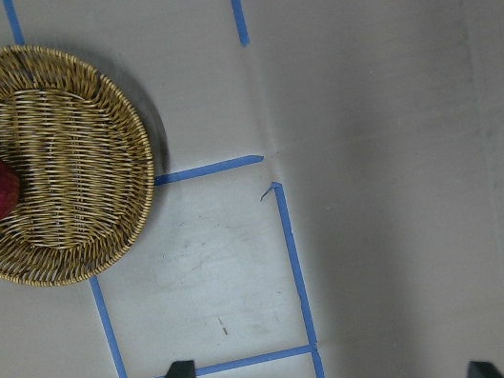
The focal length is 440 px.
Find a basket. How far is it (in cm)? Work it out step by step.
Position in the image: (55, 119)
Edge pixels: (65, 53), (65, 284)
Apparent span = 284 - 53 = 231 px
True span ≈ 23.7 cm
Depth = focal length * true span / apparent span = 440 * 23.7 / 231 = 45.1 cm
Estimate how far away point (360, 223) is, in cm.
50.4
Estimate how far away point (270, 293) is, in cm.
51.6
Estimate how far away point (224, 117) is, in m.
0.483
